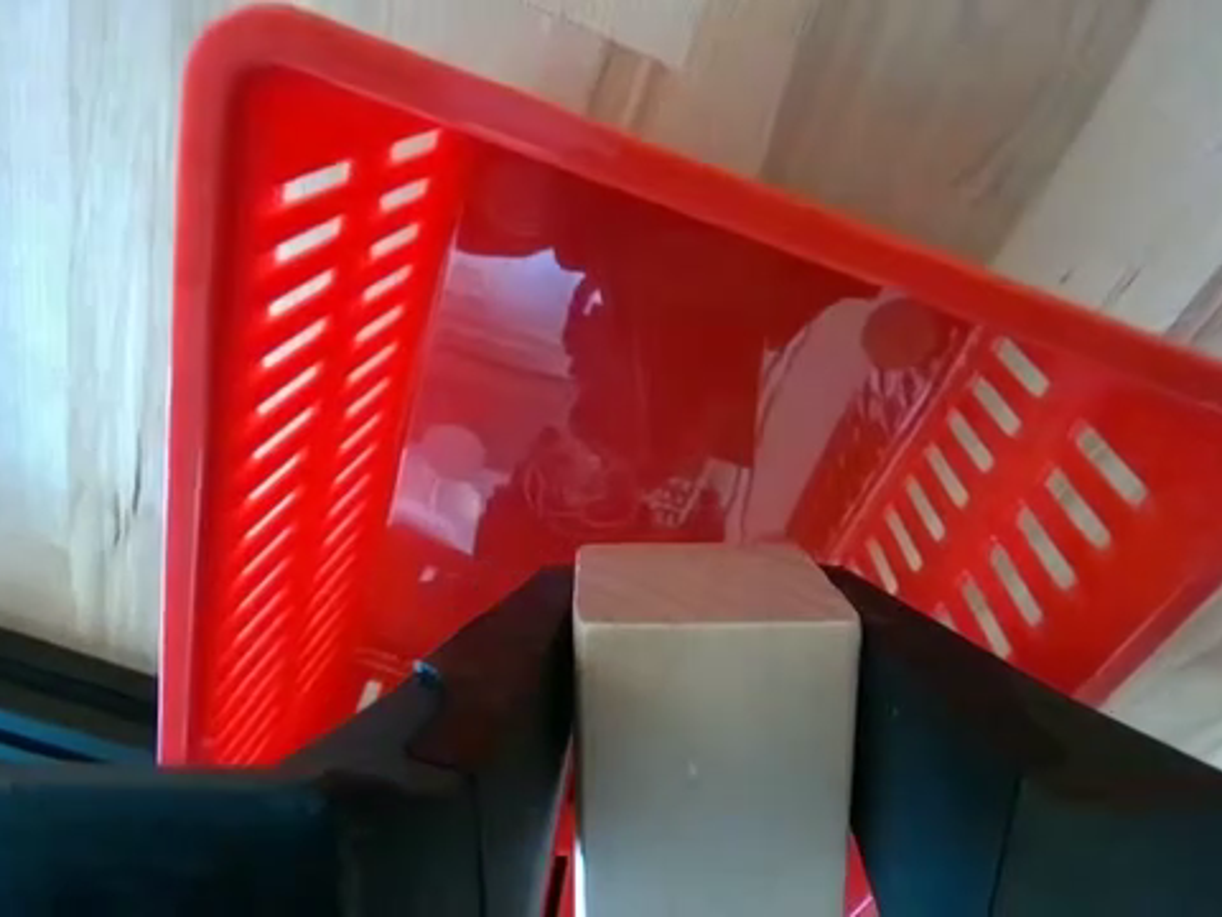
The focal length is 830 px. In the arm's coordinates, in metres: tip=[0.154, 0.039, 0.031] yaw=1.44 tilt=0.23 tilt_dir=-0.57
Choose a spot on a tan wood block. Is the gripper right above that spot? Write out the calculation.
Tan wood block: at (716, 701)
Spot straight below the gripper: (703, 610)
Gap right in the picture ≈ 0.002 m
Gap up in the picture ≈ 0.010 m (measured in the arm's xy plane; from this camera angle, the point appears below the landing spot)
Picture right, in the arm's axes = (cos(yaw), sin(yaw)) = (cos(1.44), sin(1.44)) = (0.130, 0.991)
Picture up, in the arm's axes = (-sin(yaw), cos(yaw)) = (-0.991, 0.130)
Move = gap right × picture right + gap up × picture up = 0.002 × (0.130, 0.991) + 0.010 × (-0.991, 0.130) = (-0.010, 0.003) m
Target = tip + move = (0.154, 0.039) + (-0.010, 0.003) = (0.144, 0.042) m
Length of the move = √((-0.010)² + 0.003²) = 0.010 m
Lined up (within 0.02 m)? 0.010 < 0.02, so yes
